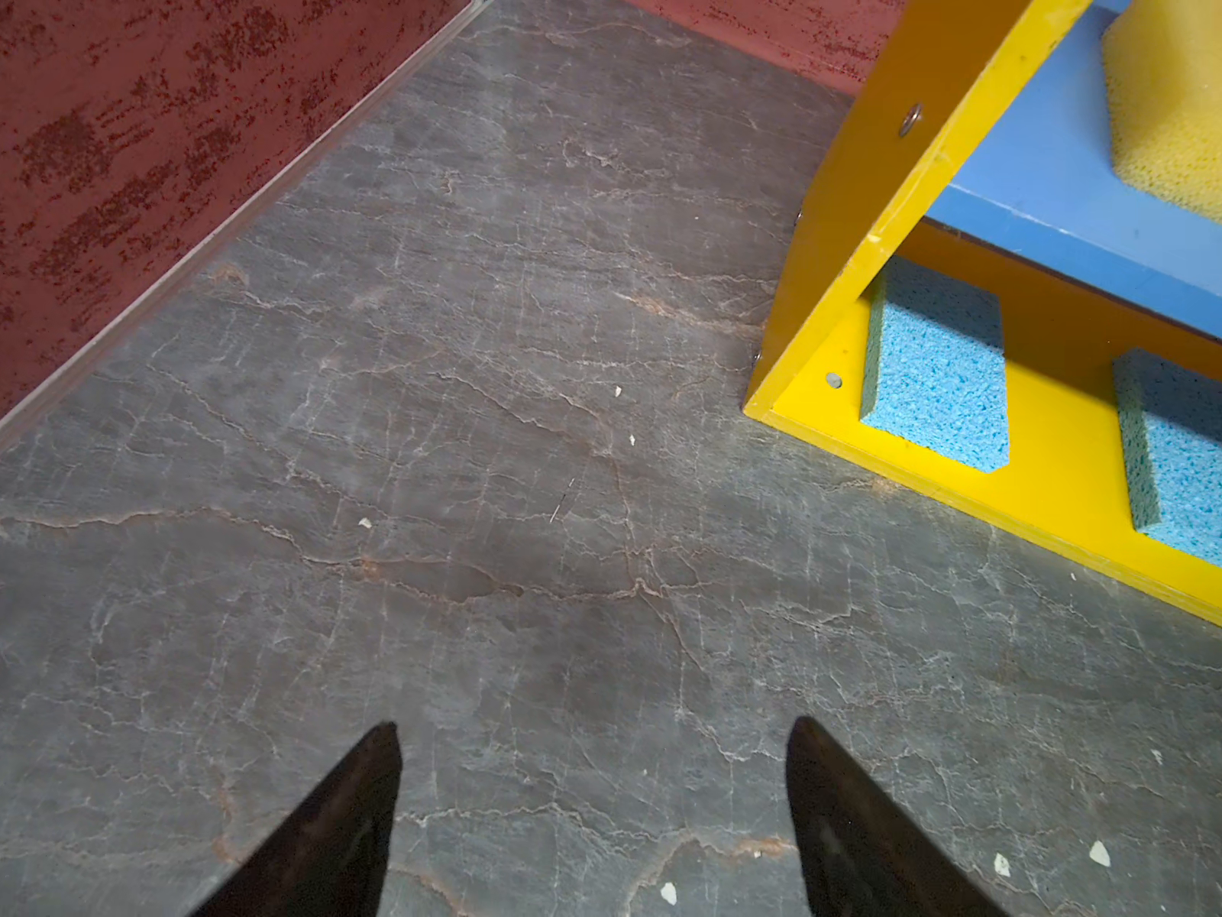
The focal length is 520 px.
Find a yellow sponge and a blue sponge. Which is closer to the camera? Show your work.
Yellow sponge: at (1176, 103), depth ≈ 16.7 cm
Blue sponge: at (937, 354), depth ≈ 29.8 cm
Depths: 16.7 < 29.8
Closer: yellow sponge
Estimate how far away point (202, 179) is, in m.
0.34
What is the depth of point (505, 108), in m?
0.38
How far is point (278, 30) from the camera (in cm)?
34.5
